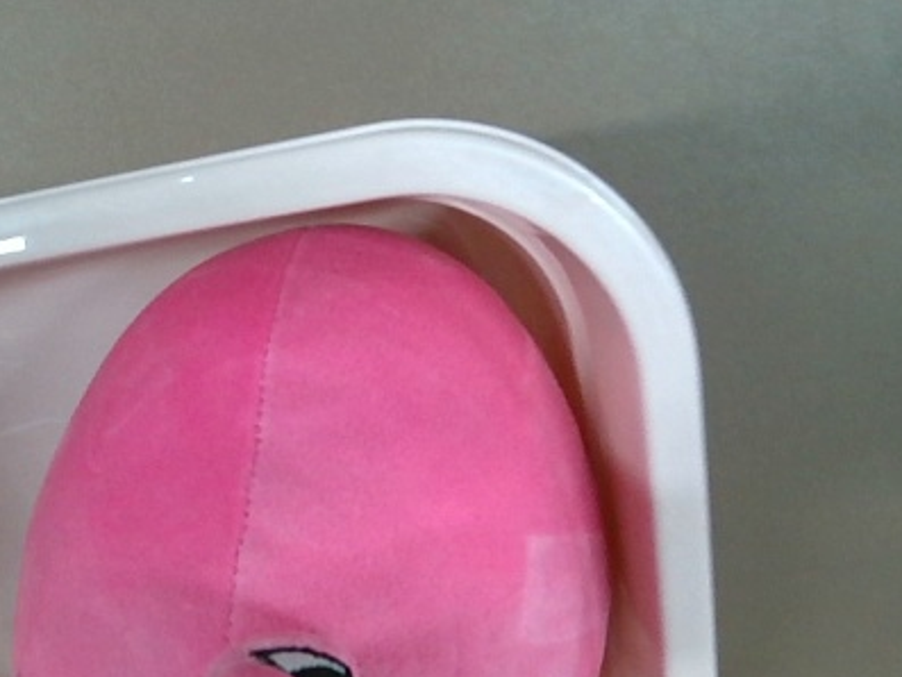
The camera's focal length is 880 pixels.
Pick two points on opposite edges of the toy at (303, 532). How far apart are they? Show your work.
Physical span ≈ 13.4 cm
Edges: (31, 535), (599, 529)
Span in the image = √((599 − 31)² + (535 − 529)²) = 568 px
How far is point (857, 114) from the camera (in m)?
0.291
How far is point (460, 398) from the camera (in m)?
0.193
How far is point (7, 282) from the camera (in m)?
0.314
